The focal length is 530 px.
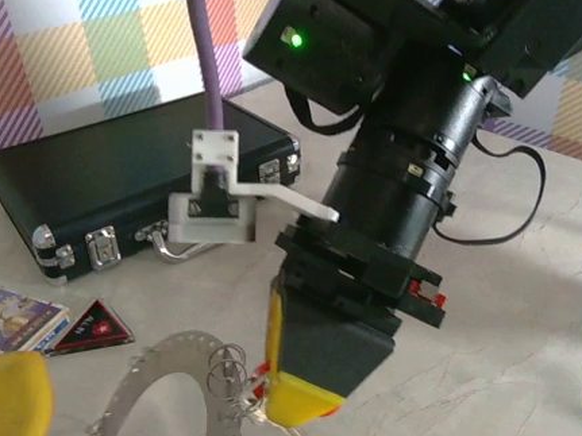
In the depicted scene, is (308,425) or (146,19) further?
(146,19)

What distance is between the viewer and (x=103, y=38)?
714 millimetres

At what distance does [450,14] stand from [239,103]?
24.97 inches

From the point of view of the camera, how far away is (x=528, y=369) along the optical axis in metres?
0.415

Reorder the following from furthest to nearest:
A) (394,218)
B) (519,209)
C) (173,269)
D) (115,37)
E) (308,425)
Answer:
(115,37), (519,209), (173,269), (308,425), (394,218)

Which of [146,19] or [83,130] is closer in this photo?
[83,130]

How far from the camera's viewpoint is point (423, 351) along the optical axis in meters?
0.434

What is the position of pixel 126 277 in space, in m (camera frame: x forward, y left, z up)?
(0.519, 0.157, -0.056)

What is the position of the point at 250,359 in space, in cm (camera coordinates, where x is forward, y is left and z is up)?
(43.5, 3.2, -11.3)

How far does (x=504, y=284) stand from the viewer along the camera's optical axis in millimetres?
495

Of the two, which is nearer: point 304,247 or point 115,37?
point 304,247

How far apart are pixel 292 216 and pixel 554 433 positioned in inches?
12.85

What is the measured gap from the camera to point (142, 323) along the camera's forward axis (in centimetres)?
47.0

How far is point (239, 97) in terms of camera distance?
0.884 metres

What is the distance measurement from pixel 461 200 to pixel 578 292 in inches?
6.77

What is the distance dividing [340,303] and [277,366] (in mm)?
41

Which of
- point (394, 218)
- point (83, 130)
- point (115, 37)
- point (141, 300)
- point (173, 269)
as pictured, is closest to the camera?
point (394, 218)

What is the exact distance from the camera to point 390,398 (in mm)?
399

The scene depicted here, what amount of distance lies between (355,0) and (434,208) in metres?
0.106

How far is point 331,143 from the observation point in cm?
73.5

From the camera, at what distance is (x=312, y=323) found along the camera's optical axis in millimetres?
248

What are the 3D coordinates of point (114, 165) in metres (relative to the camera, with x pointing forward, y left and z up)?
(0.565, 0.187, 0.056)

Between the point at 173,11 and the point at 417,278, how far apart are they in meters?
0.680
